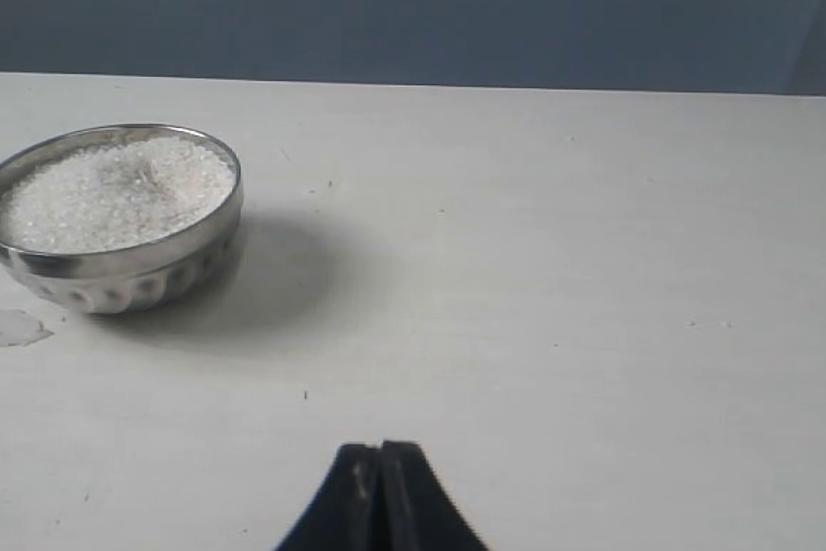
[INFO] the bowl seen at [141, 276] forward separation from the gripper tips along the tool axis: 23.5 cm
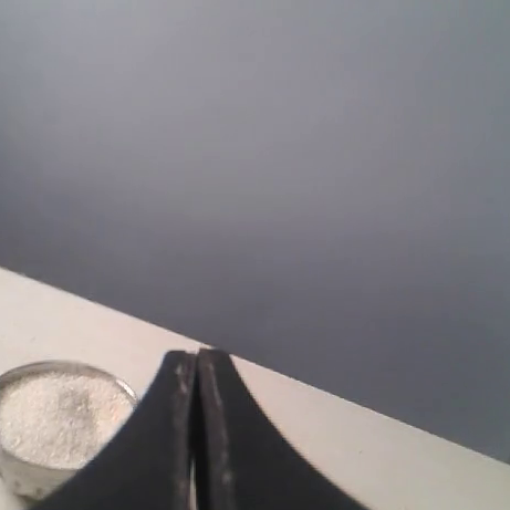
[INFO] the bowl seen at [29, 478] forward separation from the gripper tips along the tool axis: 22.5 cm
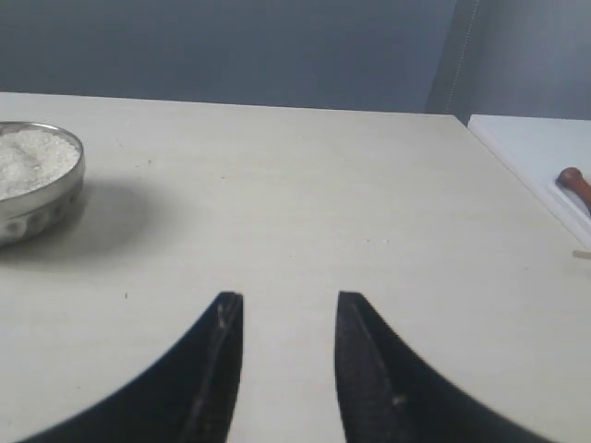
[INFO] the bowl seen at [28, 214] forward separation from the gripper tips along the tool axis: 22.0 cm
